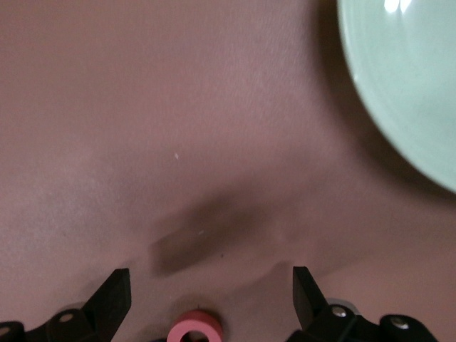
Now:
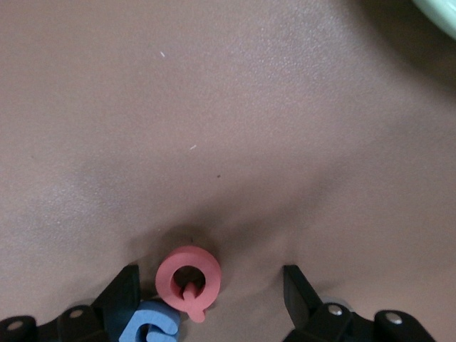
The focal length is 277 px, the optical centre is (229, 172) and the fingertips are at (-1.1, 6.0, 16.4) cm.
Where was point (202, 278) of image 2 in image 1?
[206, 340]
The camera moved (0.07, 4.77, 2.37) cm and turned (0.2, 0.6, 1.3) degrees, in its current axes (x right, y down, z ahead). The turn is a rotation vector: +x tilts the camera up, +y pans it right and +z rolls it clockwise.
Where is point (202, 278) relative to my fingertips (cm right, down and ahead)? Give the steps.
In image 1: (206, 340)
Lens distortion: small
Corrected for the turn = (206, 340) rotated by (-0.2, -0.6, -1.3) degrees = (207, 342)
Parallax in y = 342 − 278 = 64 px
Pixels from centre = 342 − 172 = 170 px
Depth = (focal length × move down − pixels from centre × move ahead) / parallax = (277 × 4.77 − 170 × 2.37) / 64 = (1321.29 − 402.9) / 64 = 918.39 / 64 = 14.3 cm
Right of the camera = (x − centre x) × depth / focal length = (202 − 229) × 14.3 / 277 = -1.4 cm
Down from the camera = (y − centre y) × depth / focal length = (278 − 172) × 14.3 / 277 = 5.5 cm
Offset = (right, down, depth) − fingertips = (-1.4, 5.5, 14.3) − (-1.1, 6.0, 16.4) = (-0.3, -0.5, -2.1) cm
Between the fingers? yes
